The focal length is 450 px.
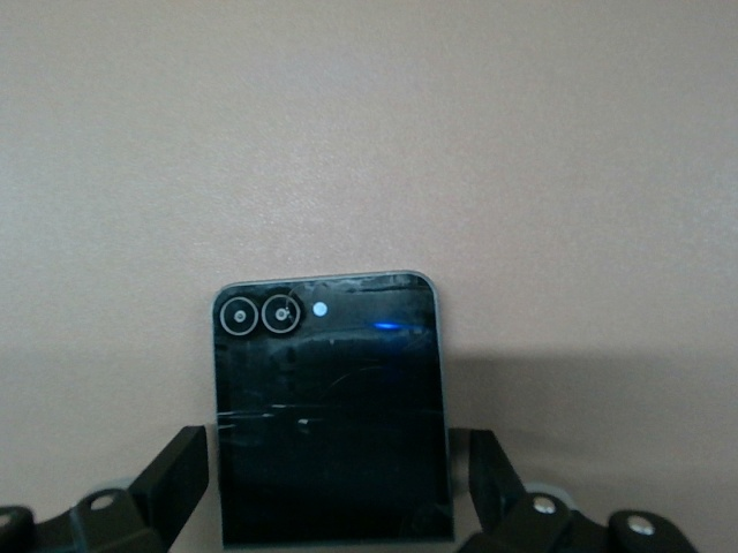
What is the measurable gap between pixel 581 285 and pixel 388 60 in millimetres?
102

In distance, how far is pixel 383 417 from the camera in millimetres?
135

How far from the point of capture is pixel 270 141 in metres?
0.157

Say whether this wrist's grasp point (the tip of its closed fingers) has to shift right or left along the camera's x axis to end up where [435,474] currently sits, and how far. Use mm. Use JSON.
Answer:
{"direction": "right", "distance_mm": 30}

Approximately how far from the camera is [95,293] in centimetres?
15.8

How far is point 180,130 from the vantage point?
0.160 metres

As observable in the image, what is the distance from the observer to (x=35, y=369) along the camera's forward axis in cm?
15.8

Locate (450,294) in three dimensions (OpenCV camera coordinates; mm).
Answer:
(26, 5, 150)

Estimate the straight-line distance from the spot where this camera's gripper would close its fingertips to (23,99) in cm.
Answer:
17.3

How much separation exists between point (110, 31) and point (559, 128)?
6.56 inches

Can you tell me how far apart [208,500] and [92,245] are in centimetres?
9.9

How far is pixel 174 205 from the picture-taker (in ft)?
0.519

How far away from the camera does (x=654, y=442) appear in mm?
143

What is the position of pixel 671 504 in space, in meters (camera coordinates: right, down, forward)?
(0.096, 0.073, 0.142)

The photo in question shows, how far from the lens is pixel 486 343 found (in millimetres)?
149

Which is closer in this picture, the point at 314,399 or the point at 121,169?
the point at 314,399

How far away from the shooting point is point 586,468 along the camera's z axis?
14.4 centimetres

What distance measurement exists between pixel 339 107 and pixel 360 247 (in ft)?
0.164

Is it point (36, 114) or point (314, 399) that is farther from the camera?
point (36, 114)

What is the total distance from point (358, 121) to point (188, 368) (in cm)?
10.4

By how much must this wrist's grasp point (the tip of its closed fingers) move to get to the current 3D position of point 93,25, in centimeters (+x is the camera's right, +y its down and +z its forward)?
(-9.3, -15.4, 0.1)

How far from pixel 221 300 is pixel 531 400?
105 mm

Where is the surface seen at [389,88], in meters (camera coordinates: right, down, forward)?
(0.006, -0.067, 0.156)
